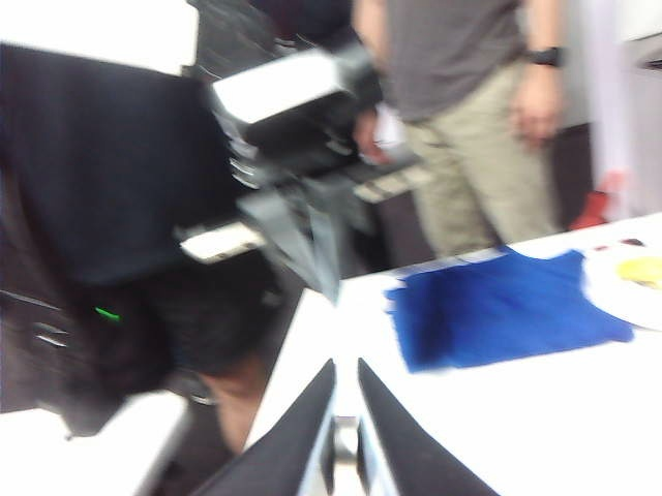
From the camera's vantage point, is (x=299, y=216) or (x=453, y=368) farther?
(x=453, y=368)

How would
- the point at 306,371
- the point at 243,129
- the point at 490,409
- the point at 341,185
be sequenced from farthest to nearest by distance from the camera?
the point at 306,371 > the point at 490,409 > the point at 341,185 > the point at 243,129

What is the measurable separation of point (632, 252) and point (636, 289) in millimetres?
70

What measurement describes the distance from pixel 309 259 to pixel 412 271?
340 mm

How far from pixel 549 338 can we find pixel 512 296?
2.88 inches

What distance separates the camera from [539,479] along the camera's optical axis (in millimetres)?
304

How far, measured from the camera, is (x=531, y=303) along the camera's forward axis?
18.07 inches

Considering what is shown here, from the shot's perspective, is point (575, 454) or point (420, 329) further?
point (420, 329)

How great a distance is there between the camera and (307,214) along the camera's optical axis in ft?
0.903

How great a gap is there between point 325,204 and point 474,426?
21.6 centimetres

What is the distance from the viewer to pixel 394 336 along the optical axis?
0.487m

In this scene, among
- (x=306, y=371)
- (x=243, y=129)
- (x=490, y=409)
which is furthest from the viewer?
(x=306, y=371)

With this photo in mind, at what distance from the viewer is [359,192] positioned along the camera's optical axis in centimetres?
28.8

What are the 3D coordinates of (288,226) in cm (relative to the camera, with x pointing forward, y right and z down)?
(27.1, -2.8, -1.1)

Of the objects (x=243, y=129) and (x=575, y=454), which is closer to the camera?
(x=243, y=129)

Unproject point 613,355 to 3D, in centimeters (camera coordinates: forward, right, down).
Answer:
(37.9, 22.2, 8.8)

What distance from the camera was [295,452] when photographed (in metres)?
0.064

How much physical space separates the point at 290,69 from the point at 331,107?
30mm

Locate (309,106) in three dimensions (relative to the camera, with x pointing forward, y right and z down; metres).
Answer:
(0.252, -0.015, -0.075)

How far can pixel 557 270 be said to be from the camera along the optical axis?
492 mm

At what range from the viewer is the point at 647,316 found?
394mm

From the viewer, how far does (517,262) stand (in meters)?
0.526

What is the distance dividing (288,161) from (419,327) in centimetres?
27.8
